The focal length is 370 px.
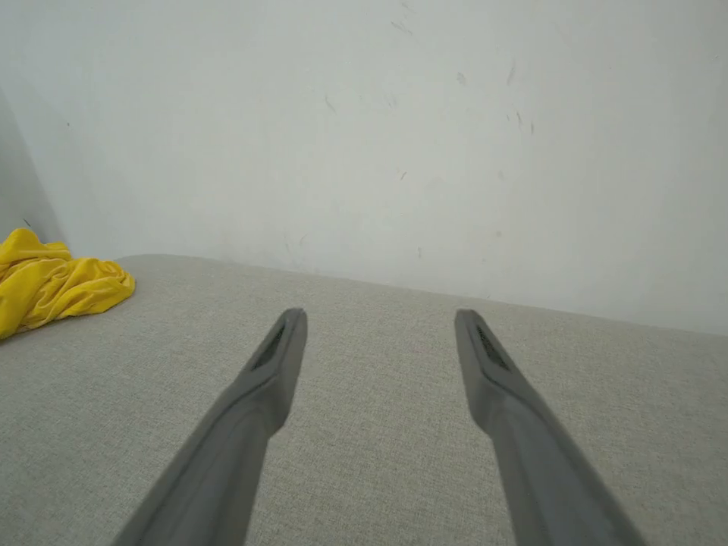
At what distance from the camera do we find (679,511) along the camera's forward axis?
0.678 feet

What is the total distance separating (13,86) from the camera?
2.721 ft

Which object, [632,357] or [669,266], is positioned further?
[669,266]

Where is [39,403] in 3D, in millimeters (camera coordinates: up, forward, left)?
(-111, 322, 274)

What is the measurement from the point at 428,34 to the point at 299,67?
7.82 inches

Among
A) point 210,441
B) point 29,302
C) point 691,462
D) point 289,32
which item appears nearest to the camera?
point 210,441

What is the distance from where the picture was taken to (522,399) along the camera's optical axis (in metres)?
0.07

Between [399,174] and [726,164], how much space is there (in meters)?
0.41

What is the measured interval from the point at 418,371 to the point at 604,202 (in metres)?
0.35

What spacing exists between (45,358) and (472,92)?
0.57 meters

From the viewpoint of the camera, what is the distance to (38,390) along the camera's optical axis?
1.100 ft

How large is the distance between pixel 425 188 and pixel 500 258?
157mm

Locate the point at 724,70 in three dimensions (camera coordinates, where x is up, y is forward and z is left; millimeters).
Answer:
(220, 369, -389)

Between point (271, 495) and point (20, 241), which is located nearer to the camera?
point (271, 495)

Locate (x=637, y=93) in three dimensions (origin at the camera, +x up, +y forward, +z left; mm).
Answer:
(208, 410, -315)

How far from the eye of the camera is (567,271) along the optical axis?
533 mm

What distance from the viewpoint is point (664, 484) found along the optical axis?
0.22m

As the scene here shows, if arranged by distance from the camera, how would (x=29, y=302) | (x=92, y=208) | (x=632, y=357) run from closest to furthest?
(x=632, y=357) → (x=29, y=302) → (x=92, y=208)

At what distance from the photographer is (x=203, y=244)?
2.669 ft

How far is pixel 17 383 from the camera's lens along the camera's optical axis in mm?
350

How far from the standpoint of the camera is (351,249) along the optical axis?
0.67m

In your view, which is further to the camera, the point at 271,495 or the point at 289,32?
the point at 289,32

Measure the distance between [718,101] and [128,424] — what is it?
656mm
